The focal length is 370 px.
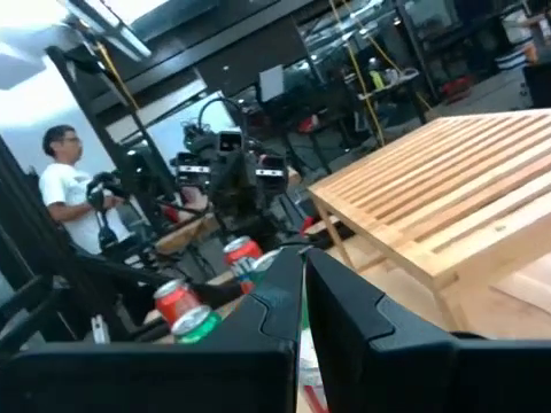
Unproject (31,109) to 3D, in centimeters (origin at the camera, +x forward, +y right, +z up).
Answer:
(311.6, -206.6, 82.1)

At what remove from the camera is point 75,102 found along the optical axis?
3.122 metres

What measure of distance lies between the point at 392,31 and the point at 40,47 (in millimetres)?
3540

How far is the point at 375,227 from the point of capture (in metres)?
0.374

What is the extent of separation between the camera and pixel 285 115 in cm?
414.4

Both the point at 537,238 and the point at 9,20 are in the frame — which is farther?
the point at 9,20

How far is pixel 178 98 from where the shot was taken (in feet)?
13.496

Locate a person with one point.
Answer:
[64, 182]

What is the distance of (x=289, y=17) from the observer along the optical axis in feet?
13.464

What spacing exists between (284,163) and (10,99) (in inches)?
134.79

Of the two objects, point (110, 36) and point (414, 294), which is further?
point (110, 36)

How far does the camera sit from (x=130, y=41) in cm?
375.2

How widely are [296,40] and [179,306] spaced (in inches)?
159.99

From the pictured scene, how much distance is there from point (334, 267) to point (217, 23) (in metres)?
4.506

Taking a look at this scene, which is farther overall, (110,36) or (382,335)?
(110,36)

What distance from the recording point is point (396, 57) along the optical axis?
4.200 metres

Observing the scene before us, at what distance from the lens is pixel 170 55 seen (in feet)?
13.362

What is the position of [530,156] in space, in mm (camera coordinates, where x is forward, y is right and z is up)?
(345, 238, 47)
